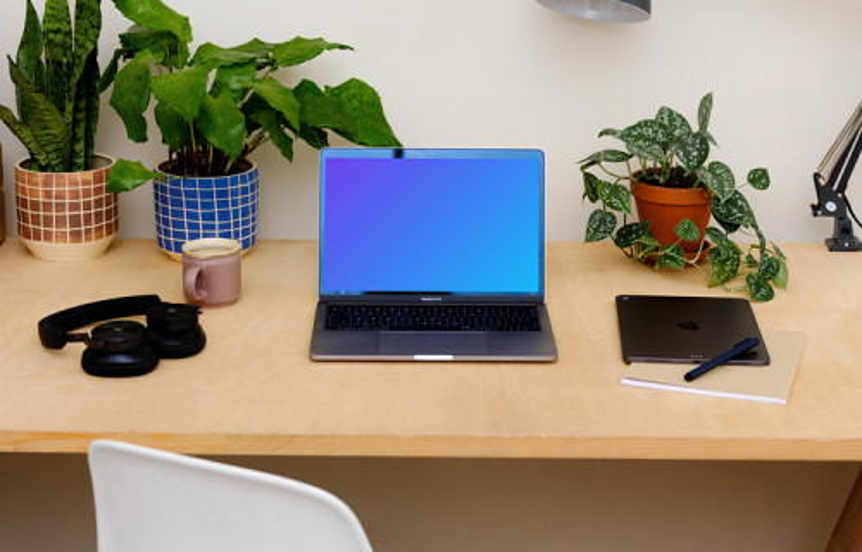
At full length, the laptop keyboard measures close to 0.9 ft.
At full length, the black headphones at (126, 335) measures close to 0.7 ft.
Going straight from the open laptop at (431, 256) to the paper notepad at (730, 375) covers 1.4 ft.
